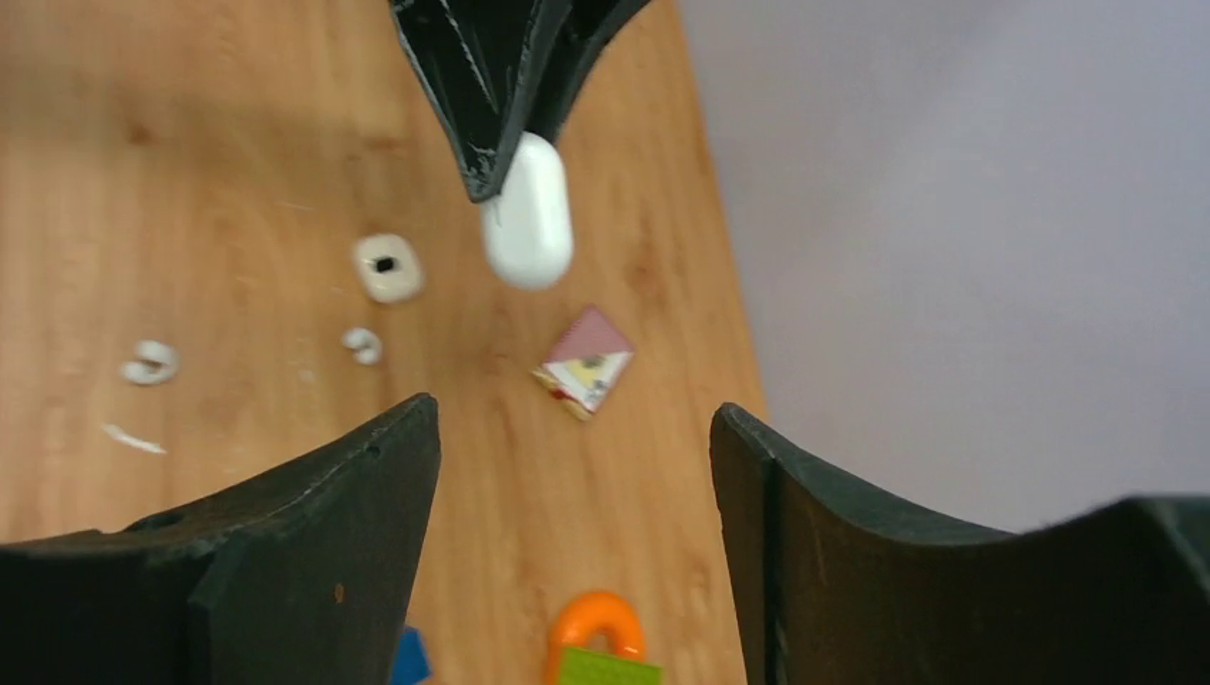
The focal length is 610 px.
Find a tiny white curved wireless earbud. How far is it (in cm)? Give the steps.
Location: (153, 367)
Edge pixels: (139, 384), (166, 344)
Size in the image = √((166 − 139)² + (384 − 344)²) = 48 px
Physical size ≈ 2.9 cm
Depth = focal length × physical size ÷ size in the image = 610 × 2.9 ÷ 48 = 36.9 cm
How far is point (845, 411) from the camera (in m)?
0.64
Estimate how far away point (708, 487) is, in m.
0.63
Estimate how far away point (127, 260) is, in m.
0.39
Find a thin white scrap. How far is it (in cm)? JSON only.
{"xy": [114, 431], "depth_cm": 36.7}
